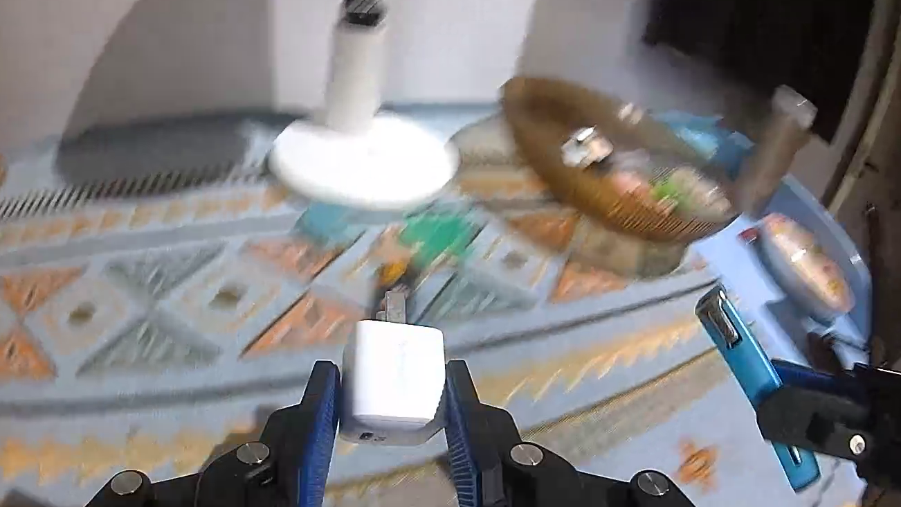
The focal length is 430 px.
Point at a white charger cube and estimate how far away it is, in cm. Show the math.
Pixel: (393, 365)
Endpoints: (390, 444), (396, 322)
Span in the image = √((396 - 390)² + (444 - 322)²) = 122 px
Physical span ≈ 3.3 cm
Distance = focal length · physical span / span in the image = 430 · 3.3 / 122 = 11.6 cm
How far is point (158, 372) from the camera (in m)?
0.198
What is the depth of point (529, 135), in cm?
31.3
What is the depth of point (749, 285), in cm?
33.3
